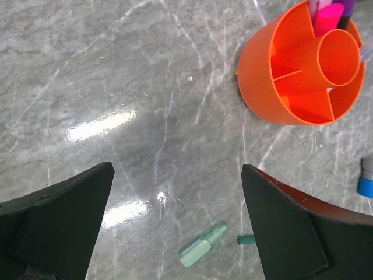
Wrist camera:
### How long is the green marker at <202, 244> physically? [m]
0.087 meters

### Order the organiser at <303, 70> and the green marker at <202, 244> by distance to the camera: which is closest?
The organiser

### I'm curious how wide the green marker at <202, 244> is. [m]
0.025 meters

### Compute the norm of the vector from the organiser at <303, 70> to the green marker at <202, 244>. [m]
0.273 meters

